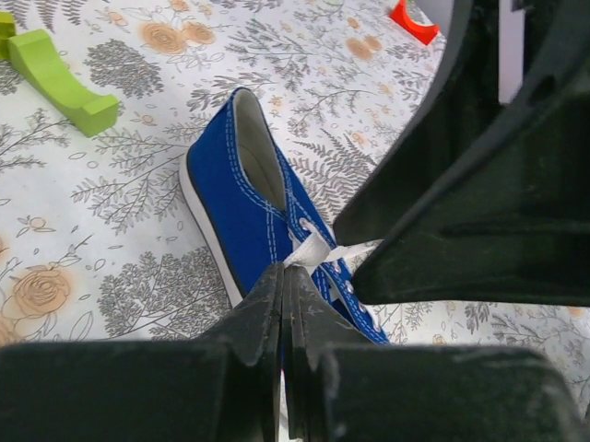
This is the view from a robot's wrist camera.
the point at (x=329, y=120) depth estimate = 16.5 in.
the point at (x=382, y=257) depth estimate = 4.9 in.
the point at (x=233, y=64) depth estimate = 15.4 in.
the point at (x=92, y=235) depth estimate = 9.9 in.
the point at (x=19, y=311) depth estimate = 8.4 in.
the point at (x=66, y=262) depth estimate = 9.3 in.
